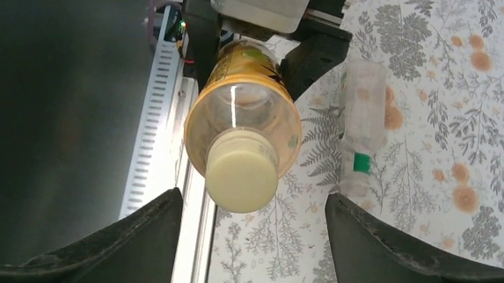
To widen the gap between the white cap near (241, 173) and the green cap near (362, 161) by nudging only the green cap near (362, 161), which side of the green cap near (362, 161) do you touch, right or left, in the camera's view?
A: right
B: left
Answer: B
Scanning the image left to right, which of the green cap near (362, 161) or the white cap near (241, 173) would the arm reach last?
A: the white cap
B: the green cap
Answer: B
